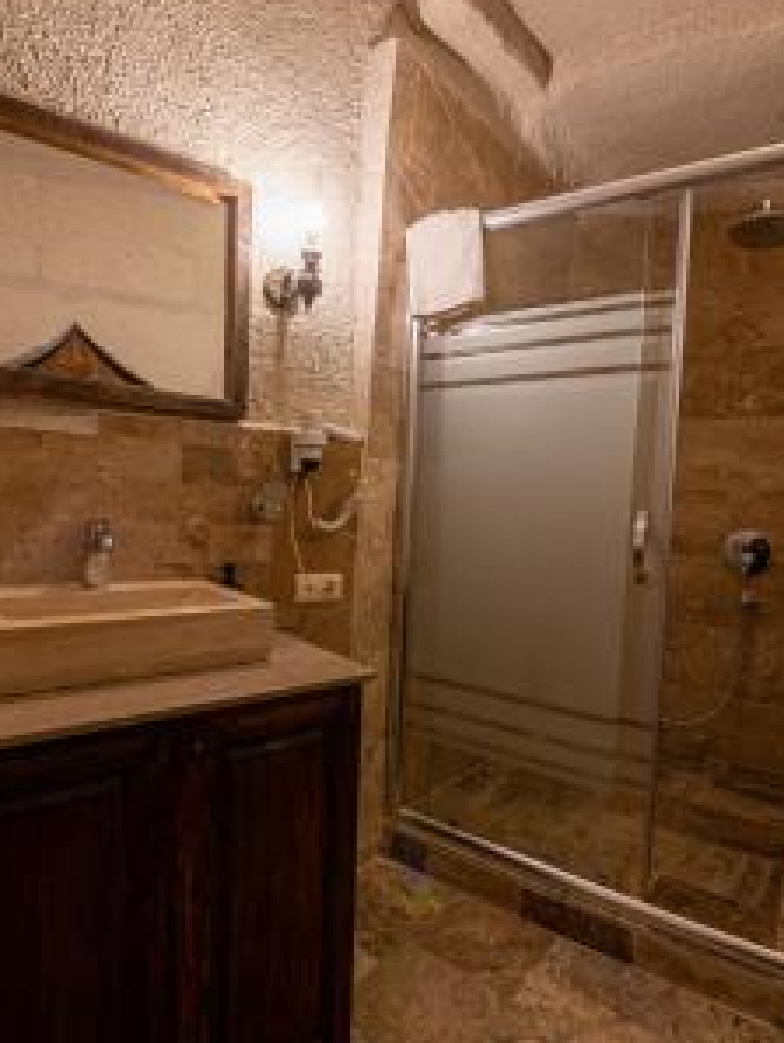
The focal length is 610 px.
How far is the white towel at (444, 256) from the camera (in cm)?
187.5
